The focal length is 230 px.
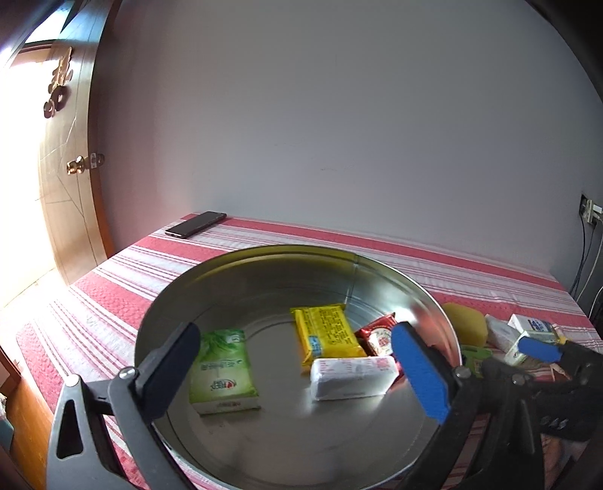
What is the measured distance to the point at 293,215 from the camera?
0.540 metres

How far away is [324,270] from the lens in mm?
280

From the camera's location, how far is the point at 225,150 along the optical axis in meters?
0.508

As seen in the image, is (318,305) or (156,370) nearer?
(156,370)

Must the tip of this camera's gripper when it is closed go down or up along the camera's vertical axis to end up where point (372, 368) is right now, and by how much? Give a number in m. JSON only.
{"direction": "down", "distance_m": 0.050}

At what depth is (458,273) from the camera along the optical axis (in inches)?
14.40

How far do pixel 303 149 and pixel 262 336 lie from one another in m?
0.399

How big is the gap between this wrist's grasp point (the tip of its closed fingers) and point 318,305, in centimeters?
14.3

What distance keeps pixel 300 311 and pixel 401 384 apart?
0.421 feet

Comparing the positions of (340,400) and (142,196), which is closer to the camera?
(340,400)

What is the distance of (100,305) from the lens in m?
0.242

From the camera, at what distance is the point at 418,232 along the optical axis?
47.7 cm

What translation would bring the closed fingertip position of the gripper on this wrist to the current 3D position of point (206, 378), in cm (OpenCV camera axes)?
(-6.5, 5.5, 1.5)

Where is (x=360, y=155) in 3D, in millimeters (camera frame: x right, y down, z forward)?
(138, -217, 439)

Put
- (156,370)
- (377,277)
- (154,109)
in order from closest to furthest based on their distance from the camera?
1. (156,370)
2. (377,277)
3. (154,109)

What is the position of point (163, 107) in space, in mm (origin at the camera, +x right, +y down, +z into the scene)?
(-380, -434, 482)

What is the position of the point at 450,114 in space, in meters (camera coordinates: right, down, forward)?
(0.332, -0.306, 0.338)

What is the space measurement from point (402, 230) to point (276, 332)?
0.393 m

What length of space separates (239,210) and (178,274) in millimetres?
284

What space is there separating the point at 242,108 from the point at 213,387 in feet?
1.784

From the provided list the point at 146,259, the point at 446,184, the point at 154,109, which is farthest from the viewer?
the point at 154,109

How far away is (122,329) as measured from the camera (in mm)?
214

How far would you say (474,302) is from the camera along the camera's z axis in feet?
0.934

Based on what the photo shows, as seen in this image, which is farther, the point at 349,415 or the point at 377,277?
the point at 377,277

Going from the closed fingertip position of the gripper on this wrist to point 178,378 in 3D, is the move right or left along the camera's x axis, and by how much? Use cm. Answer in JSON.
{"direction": "left", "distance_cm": 5.0}

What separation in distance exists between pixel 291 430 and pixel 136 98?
35.07 inches

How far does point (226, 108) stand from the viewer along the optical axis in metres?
0.456
